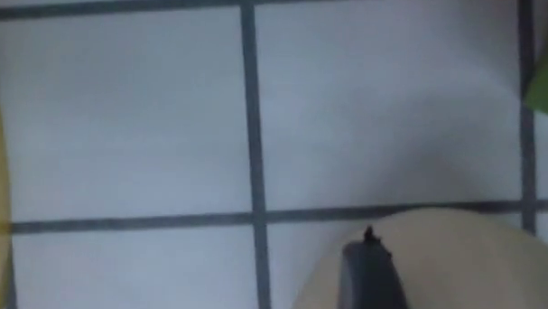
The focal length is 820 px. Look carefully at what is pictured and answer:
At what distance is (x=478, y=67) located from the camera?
151mm

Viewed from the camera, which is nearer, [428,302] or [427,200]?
[428,302]

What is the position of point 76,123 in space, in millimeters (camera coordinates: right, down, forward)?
(-37, -6, 150)

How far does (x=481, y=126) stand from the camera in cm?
15.3

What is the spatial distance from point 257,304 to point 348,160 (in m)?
0.033

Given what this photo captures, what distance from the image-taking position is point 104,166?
5.98 inches

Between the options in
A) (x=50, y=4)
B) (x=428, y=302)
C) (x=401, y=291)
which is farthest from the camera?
(x=50, y=4)

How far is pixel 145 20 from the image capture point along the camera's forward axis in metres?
0.147

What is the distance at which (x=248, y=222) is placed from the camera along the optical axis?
0.508 feet

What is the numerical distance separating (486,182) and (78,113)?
76 mm

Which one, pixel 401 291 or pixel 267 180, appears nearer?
pixel 401 291

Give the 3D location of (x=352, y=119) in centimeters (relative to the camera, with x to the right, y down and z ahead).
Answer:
(1.4, -0.6, 15.2)

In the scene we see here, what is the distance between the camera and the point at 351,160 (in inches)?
6.04

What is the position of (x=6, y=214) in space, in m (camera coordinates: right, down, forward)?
(-0.049, 0.011, 0.148)

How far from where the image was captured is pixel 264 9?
14.7cm

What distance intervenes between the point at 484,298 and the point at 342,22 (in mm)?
53

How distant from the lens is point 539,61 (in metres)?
0.150

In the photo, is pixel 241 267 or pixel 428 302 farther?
pixel 241 267

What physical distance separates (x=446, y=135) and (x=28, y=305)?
8.5 cm

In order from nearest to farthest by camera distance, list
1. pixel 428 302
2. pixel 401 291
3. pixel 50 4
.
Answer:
pixel 401 291, pixel 428 302, pixel 50 4

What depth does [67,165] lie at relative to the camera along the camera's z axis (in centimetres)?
15.1

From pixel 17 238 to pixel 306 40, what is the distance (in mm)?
66
